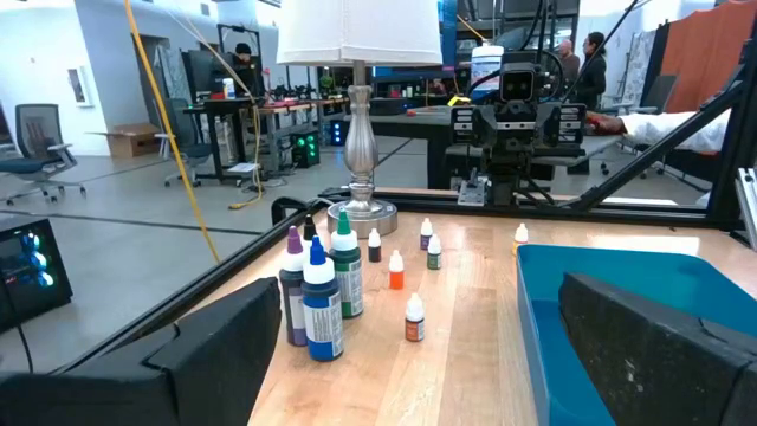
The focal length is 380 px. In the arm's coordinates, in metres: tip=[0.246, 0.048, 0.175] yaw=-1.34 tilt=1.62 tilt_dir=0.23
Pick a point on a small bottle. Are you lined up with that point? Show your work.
Small bottle: pixel (414, 314)
Going straight down, the gripper lands: below the image
Error right in the image: about 0.019 m
Error up in the image: about 0.239 m
Image right, in the arm's axes = (cos(yaw), sin(yaw)) = (cos(-1.34), sin(-1.34)) = (0.229, -0.973)
Image up, in the arm's axes = (-sin(yaw), cos(yaw)) = (0.973, 0.229)
Move = error right * image right + error up * image up = 0.019 * (0.229, -0.973) + 0.239 * (0.973, 0.229) = (0.237, 0.036) m
Target = tip + move = (0.246, 0.048) + (0.237, 0.036) = (0.483, 0.084) m
Distance to move = sqrt(0.237^2 + 0.036^2) = 0.240 m
Lined up (within 0.02 m)? 0.240 >= 0.02, so no
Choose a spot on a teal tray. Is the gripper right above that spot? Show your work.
Teal tray: pixel (674, 278)
Going straight down, the gripper lands: below the image
Error right in the image: about 0.289 m
Error up in the image: about 0.256 m
Image right, in the arm's axes = (cos(yaw), sin(yaw)) = (cos(-1.34), sin(-1.34)) = (0.229, -0.973)
Image up, in the arm's axes = (-sin(yaw), cos(yaw)) = (0.973, 0.229)
Move = error right * image right + error up * image up = 0.289 * (0.229, -0.973) + 0.256 * (0.973, 0.229) = (0.315, -0.223) m
Target = tip + move = (0.246, 0.048) + (0.315, -0.223) = (0.561, -0.175) m
Distance to move = sqrt(0.315^2 + (-0.223)^2) = 0.386 m
Lined up (within 0.02 m)? 0.386 >= 0.02, so no
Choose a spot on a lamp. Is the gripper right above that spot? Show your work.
Lamp: pixel (337, 33)
Going straight down, the gripper lands: below the image
Error right in the image: about -0.062 m
Error up in the image: about 0.417 m
Image right, in the arm's axes = (cos(yaw), sin(yaw)) = (cos(-1.34), sin(-1.34)) = (0.229, -0.973)
Image up, in the arm's axes = (-sin(yaw), cos(yaw)) = (0.973, 0.229)
Move = error right * image right + error up * image up = -0.062 * (0.229, -0.973) + 0.417 * (0.973, 0.229) = (0.392, 0.156) m
Target = tip + move = (0.246, 0.048) + (0.392, 0.156) = (0.638, 0.204) m
Distance to move = sqrt(0.392^2 + 0.156^2) = 0.422 m
Lined up (within 0.02 m)? 0.422 >= 0.02, so no
